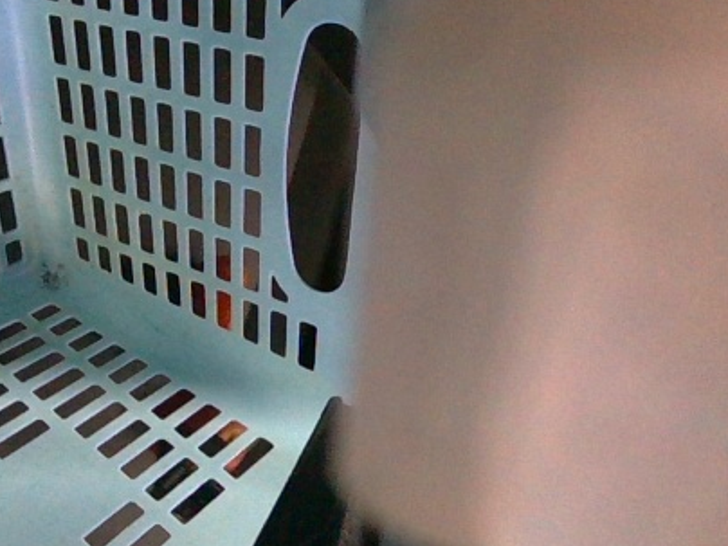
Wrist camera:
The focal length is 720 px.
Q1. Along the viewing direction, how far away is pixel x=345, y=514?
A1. 79 mm

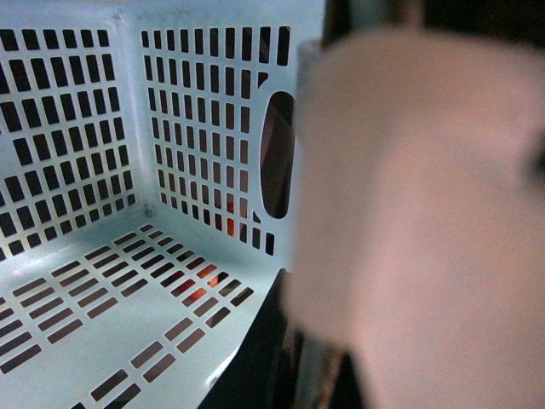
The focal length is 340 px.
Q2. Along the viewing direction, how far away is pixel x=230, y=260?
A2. 331 mm

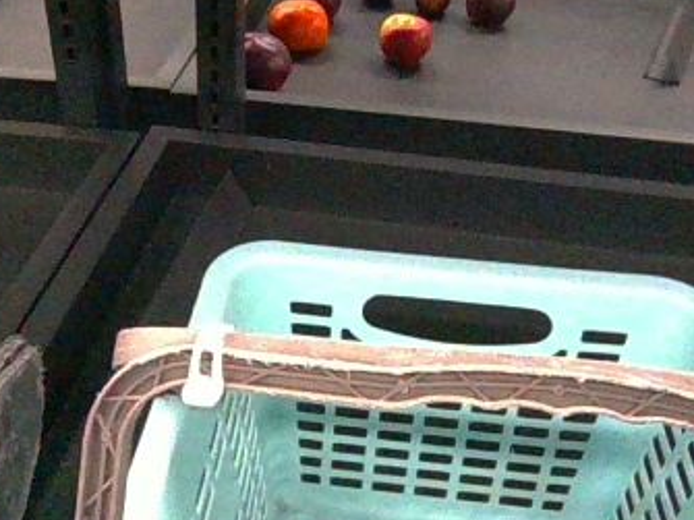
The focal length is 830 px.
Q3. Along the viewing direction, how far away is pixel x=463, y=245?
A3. 847 mm

